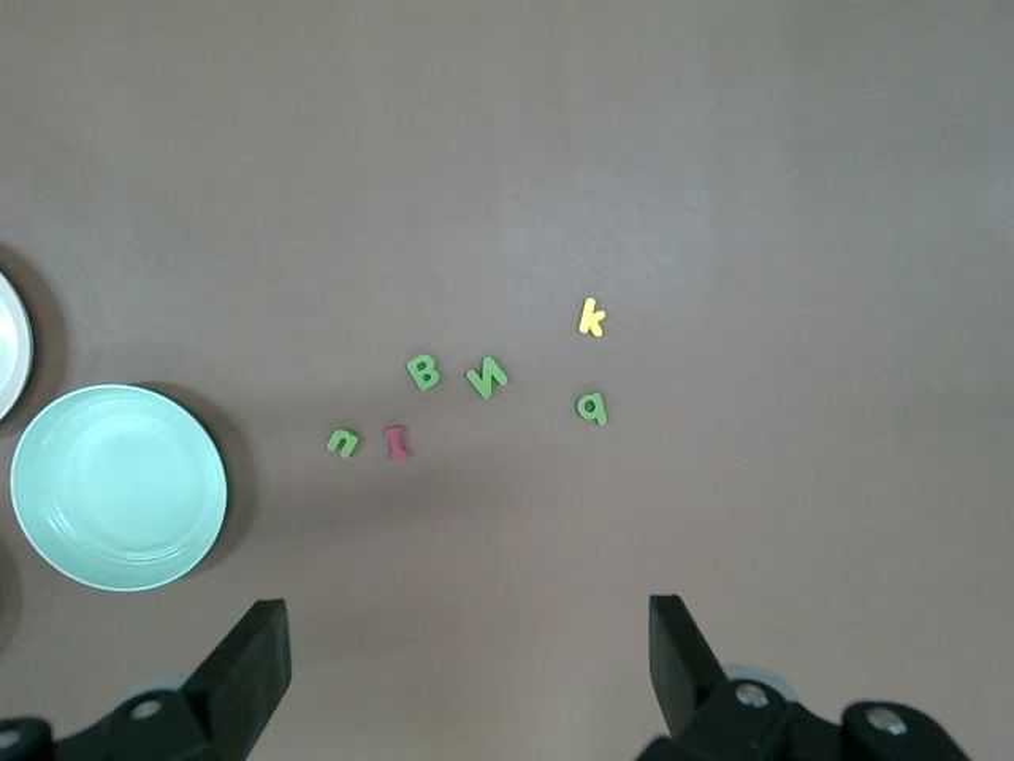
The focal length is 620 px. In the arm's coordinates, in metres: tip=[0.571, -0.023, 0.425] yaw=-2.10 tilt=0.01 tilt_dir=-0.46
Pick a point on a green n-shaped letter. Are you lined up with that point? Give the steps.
Green n-shaped letter: pixel (491, 371)
Spot straight below the gripper: (495, 399)
Offset right in the image ≈ -0.003 m
Offset up in the image ≈ 0.026 m
Image right, in the arm's axes = (cos(yaw), sin(yaw)) = (cos(-2.10), sin(-2.10)) = (-0.505, -0.863)
Image up, in the arm's axes = (-sin(yaw), cos(yaw)) = (0.863, -0.505)
Move = offset right × image right + offset up × image up = -0.003 × (-0.505, -0.863) + 0.026 × (0.863, -0.505) = (0.024, -0.011) m
Target = tip + move = (0.571, -0.023) + (0.024, -0.011) = (0.595, -0.034) m
Length of the move = √(0.024² + (-0.011)²) = 0.026 m
Lined up (within 0.02 m)? 0.026 ≥ 0.02, so no
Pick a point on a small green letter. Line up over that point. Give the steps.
Small green letter: pixel (590, 405)
Spot straight below the gripper: (495, 399)
Offset right in the image ≈ 0.092 m
Offset up in the image ≈ -0.007 m
Image right, in the arm's axes = (cos(yaw), sin(yaw)) = (cos(-2.10), sin(-2.10)) = (-0.505, -0.863)
Image up, in the arm's axes = (-sin(yaw), cos(yaw)) = (0.863, -0.505)
Move = offset right × image right + offset up × image up = 0.092 × (-0.505, -0.863) + (-0.007) × (0.863, -0.505) = (-0.053, -0.076) m
Target = tip + move = (0.571, -0.023) + (-0.053, -0.076) = (0.518, -0.099) m
Length of the move = √((-0.053)² + (-0.076)²) = 0.093 m
Lined up before the move (within 0.02 m)? 0.093 ≥ 0.02, so no
